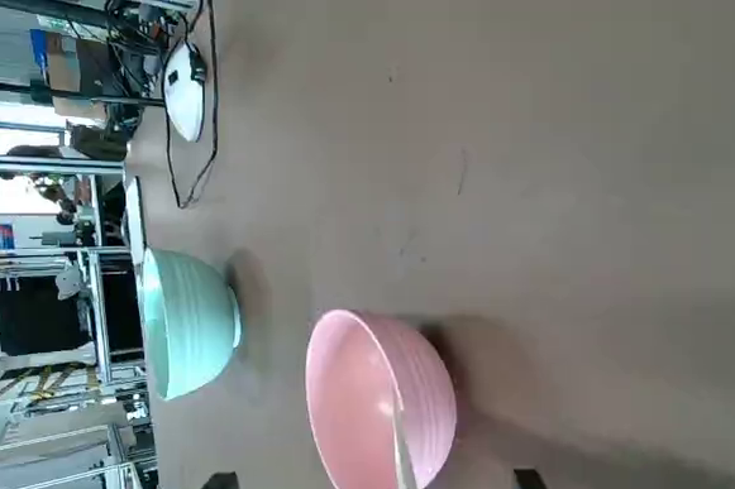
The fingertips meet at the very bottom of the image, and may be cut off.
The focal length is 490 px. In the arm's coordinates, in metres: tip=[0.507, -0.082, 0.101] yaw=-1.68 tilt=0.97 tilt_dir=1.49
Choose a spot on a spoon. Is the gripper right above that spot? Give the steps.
Spoon: pixel (405, 480)
Where the gripper would land: (588, 408)
Gap right in the image: about -0.022 m
Gap up in the image: about -0.019 m
Image right, in the arm's axes = (cos(yaw), sin(yaw)) = (cos(-1.68), sin(-1.68)) = (-0.109, -0.994)
Image up, in the arm's axes = (-sin(yaw), cos(yaw)) = (0.994, -0.109)
Move = gap right * image right + gap up * image up = -0.022 * (-0.109, -0.994) + (-0.019) * (0.994, -0.109) = (-0.016, 0.024) m
New position = tip + move = (0.507, -0.082) + (-0.016, 0.024) = (0.491, -0.058) m
Distance to move = sqrt((-0.016)^2 + 0.024^2) = 0.029 m
Lined up (within 0.02 m)? 0.029 >= 0.02, so no
